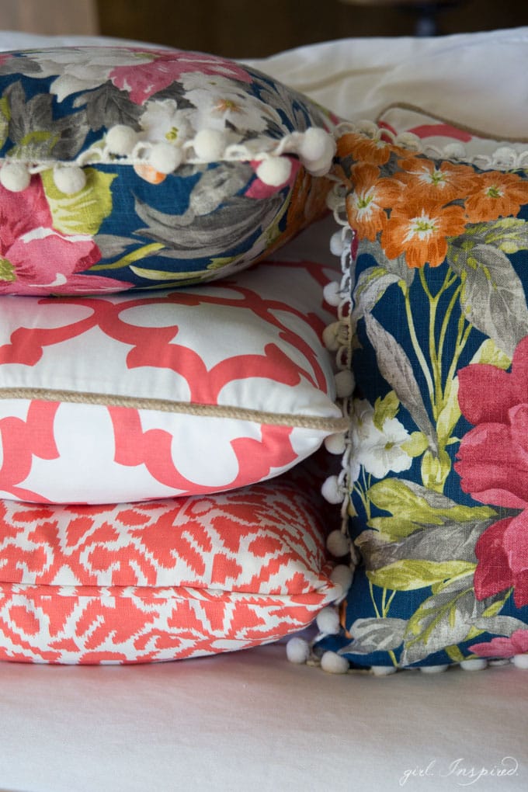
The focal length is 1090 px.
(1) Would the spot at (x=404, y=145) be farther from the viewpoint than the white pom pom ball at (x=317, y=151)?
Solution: yes
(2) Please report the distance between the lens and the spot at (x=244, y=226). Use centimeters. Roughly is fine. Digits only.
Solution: 78
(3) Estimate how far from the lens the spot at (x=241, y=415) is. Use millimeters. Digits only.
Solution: 774
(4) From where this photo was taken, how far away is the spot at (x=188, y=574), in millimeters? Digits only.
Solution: 814
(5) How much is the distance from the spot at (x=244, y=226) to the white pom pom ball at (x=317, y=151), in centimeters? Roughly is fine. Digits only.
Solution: 7
